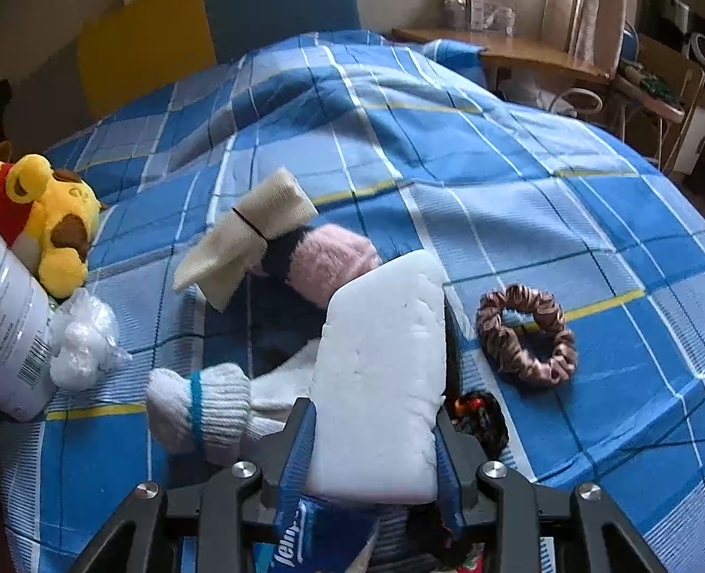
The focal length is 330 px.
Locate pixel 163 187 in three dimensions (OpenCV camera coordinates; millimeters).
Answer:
(-234, -127, 352)

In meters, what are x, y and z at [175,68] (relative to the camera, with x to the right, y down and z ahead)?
(-0.447, -0.558, 0.616)

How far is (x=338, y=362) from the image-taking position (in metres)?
0.122

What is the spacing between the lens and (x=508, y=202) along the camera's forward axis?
0.861 feet

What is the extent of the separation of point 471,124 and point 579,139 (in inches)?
6.58

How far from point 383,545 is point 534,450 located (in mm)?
93

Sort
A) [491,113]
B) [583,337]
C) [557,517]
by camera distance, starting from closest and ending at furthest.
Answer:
[557,517], [583,337], [491,113]

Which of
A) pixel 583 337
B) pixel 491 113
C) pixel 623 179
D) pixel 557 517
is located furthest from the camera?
pixel 491 113

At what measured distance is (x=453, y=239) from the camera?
9.53 inches

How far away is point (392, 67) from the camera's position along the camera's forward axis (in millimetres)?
463

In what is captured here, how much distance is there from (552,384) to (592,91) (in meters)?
1.036

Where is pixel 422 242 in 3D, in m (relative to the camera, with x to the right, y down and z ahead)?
(0.052, -0.033, 0.244)

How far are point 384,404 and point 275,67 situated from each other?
540 millimetres

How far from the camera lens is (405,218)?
0.845 feet

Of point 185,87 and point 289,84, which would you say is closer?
point 289,84

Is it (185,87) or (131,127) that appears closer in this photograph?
(131,127)

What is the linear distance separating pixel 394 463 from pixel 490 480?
32 millimetres

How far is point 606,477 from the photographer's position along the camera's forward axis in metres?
0.120

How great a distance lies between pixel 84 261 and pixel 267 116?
1.000ft

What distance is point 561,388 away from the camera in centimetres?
16.2

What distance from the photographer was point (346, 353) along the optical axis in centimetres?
12.3

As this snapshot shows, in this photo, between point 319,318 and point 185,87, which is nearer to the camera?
point 319,318

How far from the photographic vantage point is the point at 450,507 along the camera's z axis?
2.55 inches
